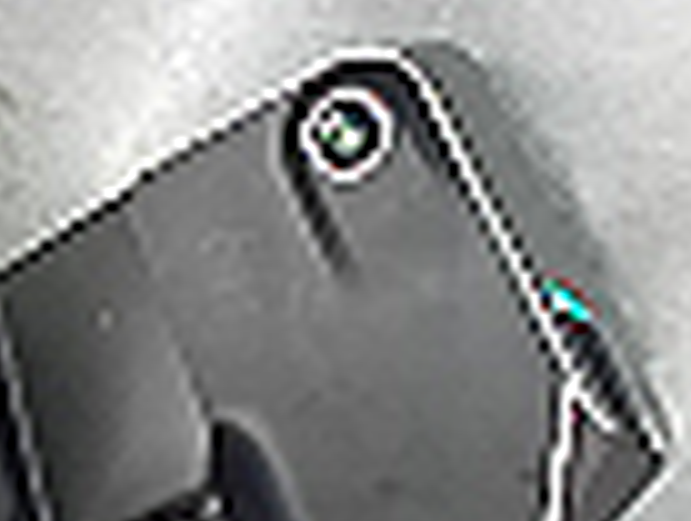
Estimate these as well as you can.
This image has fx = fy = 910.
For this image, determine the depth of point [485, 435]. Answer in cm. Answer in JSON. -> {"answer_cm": 55}
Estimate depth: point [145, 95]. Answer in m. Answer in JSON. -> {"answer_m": 0.94}
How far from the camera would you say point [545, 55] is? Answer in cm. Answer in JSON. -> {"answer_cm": 82}
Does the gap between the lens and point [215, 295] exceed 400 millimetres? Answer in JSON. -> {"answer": true}
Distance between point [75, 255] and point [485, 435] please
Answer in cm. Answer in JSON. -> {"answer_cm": 37}
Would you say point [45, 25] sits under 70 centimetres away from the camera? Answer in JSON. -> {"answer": false}
